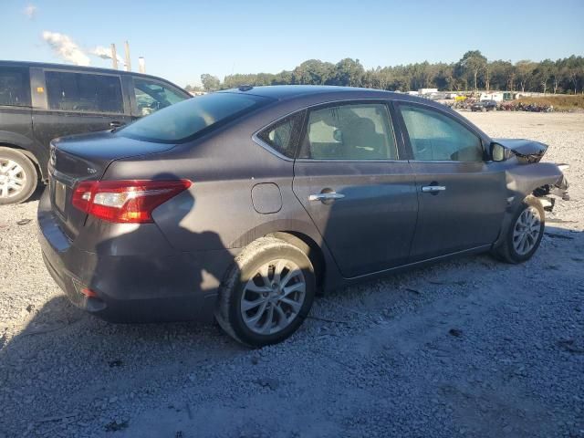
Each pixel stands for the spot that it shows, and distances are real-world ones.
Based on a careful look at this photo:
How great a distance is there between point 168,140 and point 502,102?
69526 mm

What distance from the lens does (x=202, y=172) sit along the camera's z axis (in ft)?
9.04

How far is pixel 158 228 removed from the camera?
2598 mm

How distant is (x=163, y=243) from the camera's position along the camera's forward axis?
2621 mm

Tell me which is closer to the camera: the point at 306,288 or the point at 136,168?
the point at 136,168

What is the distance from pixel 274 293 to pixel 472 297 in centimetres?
198

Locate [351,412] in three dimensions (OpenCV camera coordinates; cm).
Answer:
(33, 106, 256)

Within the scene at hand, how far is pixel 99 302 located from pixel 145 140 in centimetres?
112

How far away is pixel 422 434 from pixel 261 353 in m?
1.13

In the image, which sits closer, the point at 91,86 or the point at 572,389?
the point at 572,389

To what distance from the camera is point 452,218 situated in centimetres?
401

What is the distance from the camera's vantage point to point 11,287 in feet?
13.0

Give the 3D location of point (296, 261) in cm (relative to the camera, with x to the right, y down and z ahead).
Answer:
(3, 29, 316)

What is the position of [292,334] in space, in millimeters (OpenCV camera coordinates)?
(3, 820, 3318)

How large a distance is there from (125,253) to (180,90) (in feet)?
17.5

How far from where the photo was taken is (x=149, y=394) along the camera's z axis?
2.66m

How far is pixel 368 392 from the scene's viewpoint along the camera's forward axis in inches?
108

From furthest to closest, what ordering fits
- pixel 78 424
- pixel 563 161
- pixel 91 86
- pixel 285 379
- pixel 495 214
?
pixel 563 161 > pixel 91 86 > pixel 495 214 > pixel 285 379 > pixel 78 424

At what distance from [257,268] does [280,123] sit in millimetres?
993

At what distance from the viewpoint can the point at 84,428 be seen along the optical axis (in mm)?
2377

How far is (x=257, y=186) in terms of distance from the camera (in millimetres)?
2916

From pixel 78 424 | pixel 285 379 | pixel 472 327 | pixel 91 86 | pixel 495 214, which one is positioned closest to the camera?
pixel 78 424

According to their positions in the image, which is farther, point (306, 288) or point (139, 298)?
point (306, 288)
